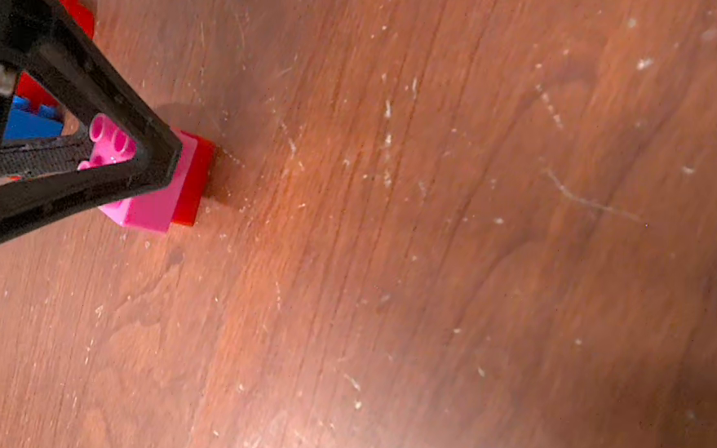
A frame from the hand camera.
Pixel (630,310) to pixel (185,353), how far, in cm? roughly 12.7 centimeters
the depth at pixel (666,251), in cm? roughly 13.3 centimeters
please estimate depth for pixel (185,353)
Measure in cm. roughly 19.0 centimeters
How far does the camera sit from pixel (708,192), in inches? roughly 5.2 inches
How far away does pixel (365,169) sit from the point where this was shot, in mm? roughly 166 millimeters
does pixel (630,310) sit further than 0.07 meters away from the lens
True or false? true
